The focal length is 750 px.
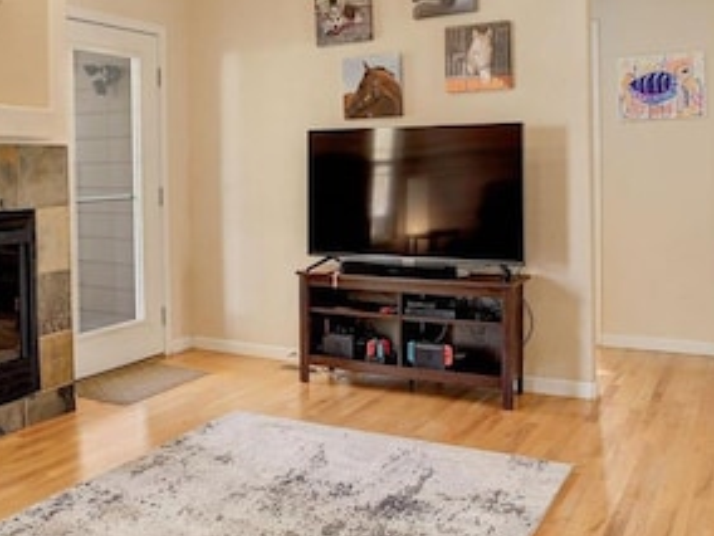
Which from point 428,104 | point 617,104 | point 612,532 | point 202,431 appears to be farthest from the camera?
point 617,104

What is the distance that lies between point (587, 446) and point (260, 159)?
265 cm

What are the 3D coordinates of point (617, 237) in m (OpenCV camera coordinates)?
(1.77, -0.23, 5.30)

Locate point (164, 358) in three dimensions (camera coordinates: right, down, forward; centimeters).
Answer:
(-129, 59, 500)

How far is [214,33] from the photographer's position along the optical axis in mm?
4988

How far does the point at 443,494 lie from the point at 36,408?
2.09 m

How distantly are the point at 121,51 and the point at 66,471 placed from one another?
2657 mm

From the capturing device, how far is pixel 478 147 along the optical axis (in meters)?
4.01

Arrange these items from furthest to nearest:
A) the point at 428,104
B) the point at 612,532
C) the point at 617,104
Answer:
the point at 617,104 → the point at 428,104 → the point at 612,532

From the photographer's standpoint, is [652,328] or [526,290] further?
[652,328]

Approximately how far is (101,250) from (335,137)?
5.43 feet

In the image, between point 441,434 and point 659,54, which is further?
point 659,54

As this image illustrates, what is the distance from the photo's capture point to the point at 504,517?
2743 mm

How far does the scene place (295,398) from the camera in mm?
4136

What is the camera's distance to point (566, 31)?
3935mm

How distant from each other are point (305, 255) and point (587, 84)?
1974mm

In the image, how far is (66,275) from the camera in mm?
3916

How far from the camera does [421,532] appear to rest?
262 centimetres

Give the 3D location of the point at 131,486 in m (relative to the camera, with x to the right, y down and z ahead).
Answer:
(-0.88, 0.84, 2.95)

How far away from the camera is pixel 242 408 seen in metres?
3.95

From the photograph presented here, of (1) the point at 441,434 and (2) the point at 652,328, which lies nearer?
(1) the point at 441,434

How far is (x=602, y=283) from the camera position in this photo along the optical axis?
17.9 feet

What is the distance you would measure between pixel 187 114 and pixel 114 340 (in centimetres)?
163
